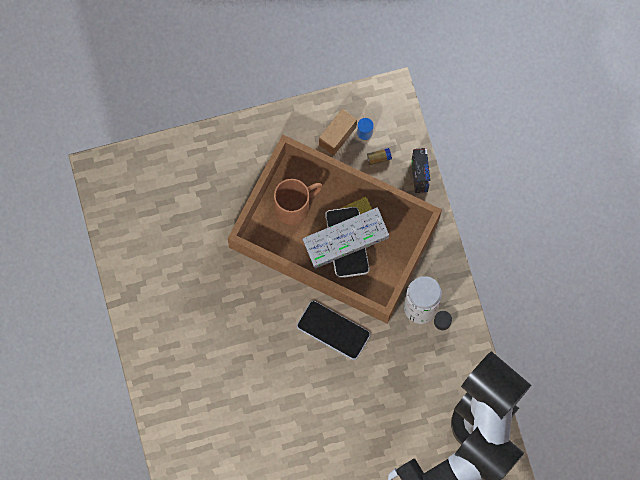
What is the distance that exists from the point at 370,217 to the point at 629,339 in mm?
1141

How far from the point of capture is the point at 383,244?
4.065 metres

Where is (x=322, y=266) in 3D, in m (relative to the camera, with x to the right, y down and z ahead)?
(0.005, 0.057, 4.050)

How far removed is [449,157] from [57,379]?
3.830ft

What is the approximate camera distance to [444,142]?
4.950 metres

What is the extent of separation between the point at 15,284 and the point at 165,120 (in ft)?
1.914

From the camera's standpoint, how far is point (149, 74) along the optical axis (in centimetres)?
499.6

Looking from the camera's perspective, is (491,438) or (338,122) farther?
(338,122)

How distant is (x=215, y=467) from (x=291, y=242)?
512 millimetres

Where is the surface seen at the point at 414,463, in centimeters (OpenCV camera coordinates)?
(18.0, 42.5, 358.1)

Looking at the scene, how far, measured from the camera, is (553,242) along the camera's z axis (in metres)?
4.878

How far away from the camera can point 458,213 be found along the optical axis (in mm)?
4898

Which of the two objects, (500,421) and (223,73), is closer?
(500,421)

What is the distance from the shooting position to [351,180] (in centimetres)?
407.7

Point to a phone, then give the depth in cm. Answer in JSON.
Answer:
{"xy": [333, 330], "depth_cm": 400.7}

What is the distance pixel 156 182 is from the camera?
4102mm

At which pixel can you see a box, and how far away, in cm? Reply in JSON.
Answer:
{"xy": [337, 132], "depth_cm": 408.0}

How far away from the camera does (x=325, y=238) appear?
3.948 m
